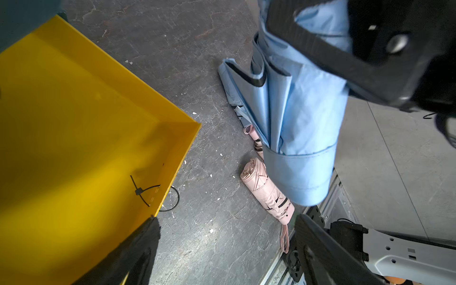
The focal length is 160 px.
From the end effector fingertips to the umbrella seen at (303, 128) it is 7.5 cm.
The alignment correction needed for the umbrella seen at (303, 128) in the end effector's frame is 5.0 cm to the right and 4.5 cm up.
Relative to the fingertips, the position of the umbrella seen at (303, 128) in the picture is higher.
